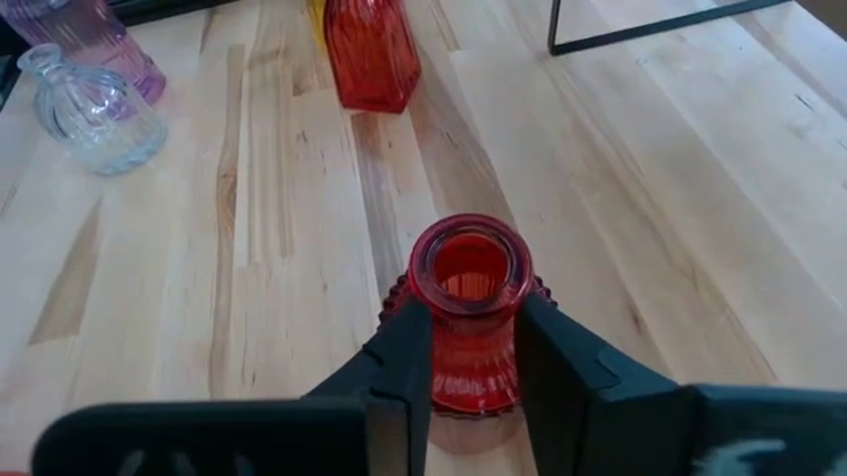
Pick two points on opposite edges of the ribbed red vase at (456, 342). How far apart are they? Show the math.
Real size: about 5.5 cm
Edge pixels: (444, 414), (479, 215)
Size in the image = sqrt((479 - 444)^2 + (414 - 215)^2) = 202 px
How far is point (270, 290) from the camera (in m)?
0.26
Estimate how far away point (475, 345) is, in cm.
10.8
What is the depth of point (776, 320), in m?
0.21
